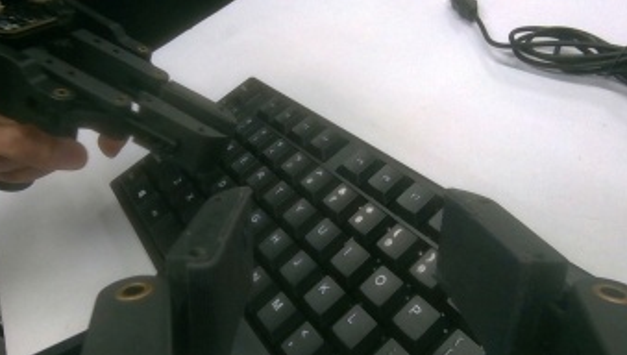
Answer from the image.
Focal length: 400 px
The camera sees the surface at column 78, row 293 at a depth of 233 millimetres.
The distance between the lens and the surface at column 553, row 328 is 68 millimetres.
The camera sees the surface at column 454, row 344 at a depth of 137 millimetres.
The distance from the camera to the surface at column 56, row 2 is 204 millimetres.
